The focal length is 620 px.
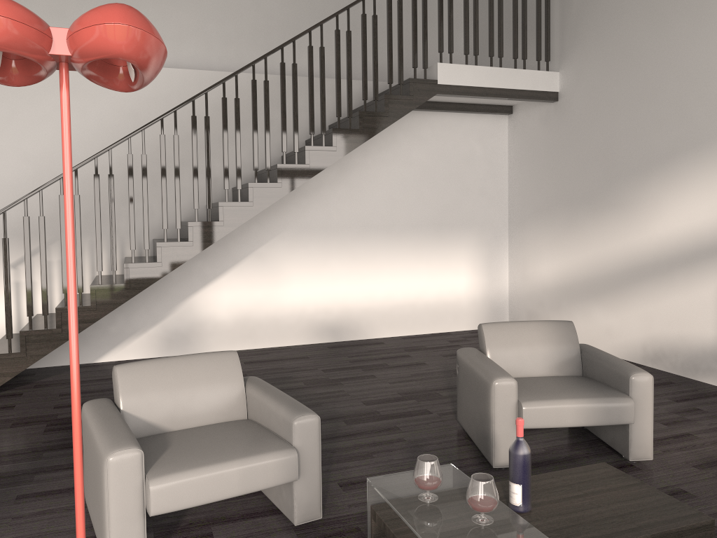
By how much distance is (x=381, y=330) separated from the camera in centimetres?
734

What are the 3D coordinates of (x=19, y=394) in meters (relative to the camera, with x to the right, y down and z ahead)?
(-2.83, 1.24, 5.18)

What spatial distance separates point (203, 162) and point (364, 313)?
249 centimetres

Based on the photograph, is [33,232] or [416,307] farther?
[416,307]

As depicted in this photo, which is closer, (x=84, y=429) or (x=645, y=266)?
(x=84, y=429)

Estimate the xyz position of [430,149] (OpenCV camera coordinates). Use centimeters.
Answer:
(86, -115, 747)

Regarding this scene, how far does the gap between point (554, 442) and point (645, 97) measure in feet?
11.4

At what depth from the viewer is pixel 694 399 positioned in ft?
15.6

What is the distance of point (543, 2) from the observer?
7.08 m

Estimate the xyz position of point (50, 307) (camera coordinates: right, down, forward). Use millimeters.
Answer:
(-3035, 620, 6120)

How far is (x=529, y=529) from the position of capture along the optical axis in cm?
214

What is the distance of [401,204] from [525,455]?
509cm

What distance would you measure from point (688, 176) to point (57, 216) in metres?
5.85

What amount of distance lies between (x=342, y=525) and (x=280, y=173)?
3.61m

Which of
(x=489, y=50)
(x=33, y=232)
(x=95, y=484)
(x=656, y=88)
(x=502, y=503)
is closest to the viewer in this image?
(x=502, y=503)

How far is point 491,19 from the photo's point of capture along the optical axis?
6.56 metres

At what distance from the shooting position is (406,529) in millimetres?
2358

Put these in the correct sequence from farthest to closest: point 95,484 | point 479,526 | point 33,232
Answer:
point 33,232 > point 95,484 > point 479,526

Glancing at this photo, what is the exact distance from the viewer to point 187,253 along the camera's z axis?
5.59 meters

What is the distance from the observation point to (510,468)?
248cm

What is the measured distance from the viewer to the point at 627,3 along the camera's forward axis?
5904 mm

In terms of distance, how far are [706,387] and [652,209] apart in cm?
163
